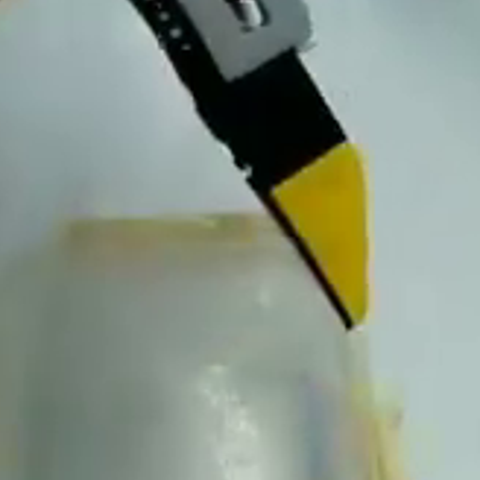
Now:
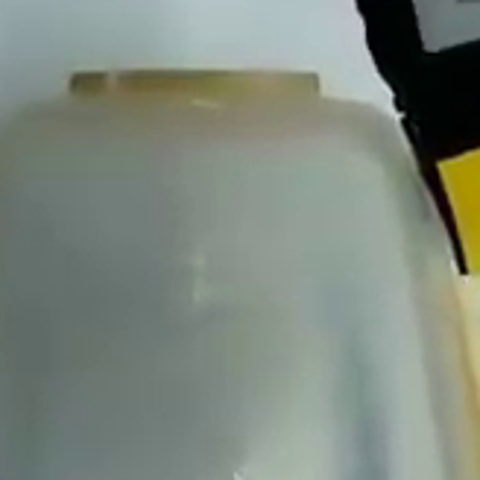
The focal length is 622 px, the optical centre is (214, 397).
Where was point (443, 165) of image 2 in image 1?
moved
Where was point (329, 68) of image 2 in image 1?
hidden
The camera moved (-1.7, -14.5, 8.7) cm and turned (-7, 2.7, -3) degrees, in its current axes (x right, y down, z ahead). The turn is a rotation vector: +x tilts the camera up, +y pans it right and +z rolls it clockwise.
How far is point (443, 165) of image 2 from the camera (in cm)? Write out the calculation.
Match in image 1: it moved, so can't triangulate
Depth by eye ≈ 11.6 cm
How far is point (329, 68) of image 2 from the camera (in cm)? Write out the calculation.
Match in image 1: hidden, so can't triangulate
Depth by eye ≈ 24.2 cm
